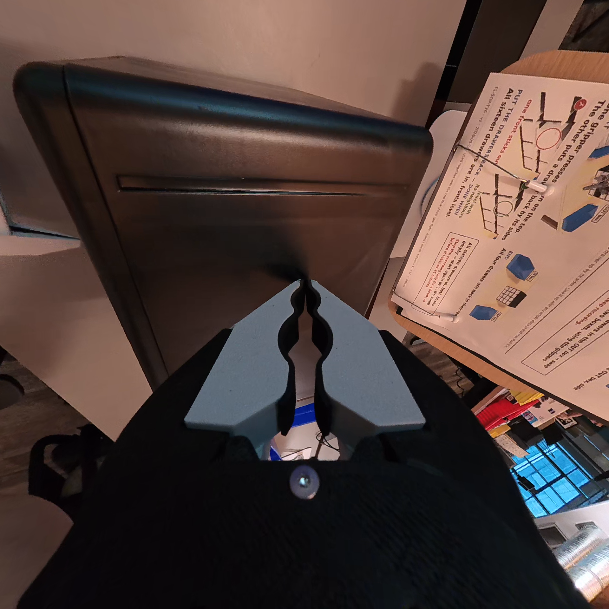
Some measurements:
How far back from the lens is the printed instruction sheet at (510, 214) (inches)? 10.7
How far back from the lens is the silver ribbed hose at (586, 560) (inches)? 170.4
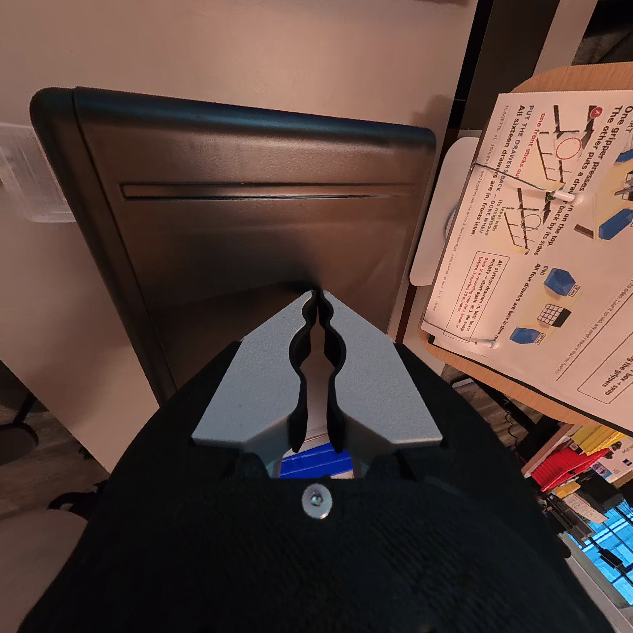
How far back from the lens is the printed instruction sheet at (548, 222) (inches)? 10.3
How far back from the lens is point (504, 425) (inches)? 140.5
